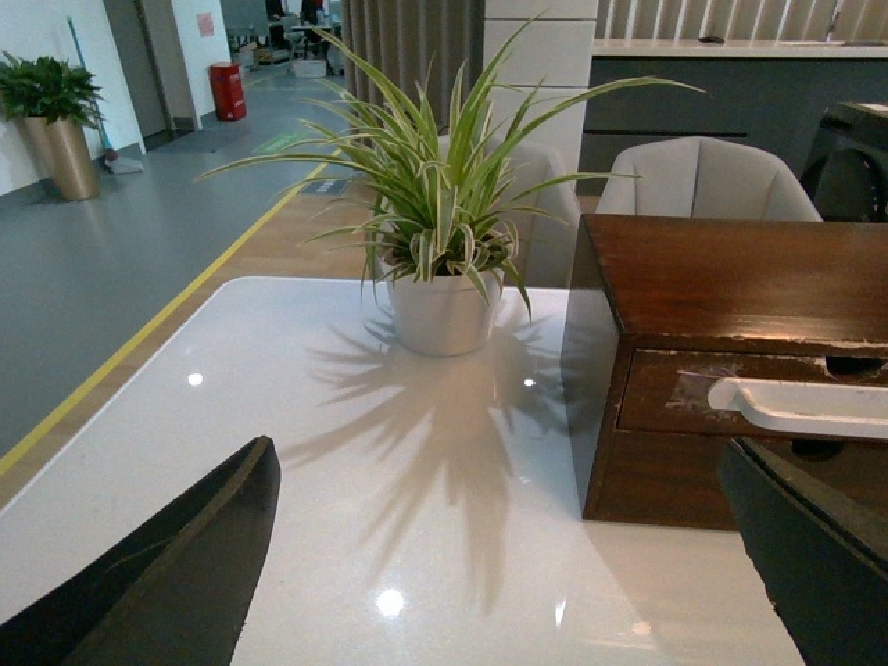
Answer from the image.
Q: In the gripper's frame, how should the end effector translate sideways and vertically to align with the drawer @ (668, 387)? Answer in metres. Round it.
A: right by 0.16 m and down by 0.17 m
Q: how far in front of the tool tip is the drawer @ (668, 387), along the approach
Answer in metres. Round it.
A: 0.26 m
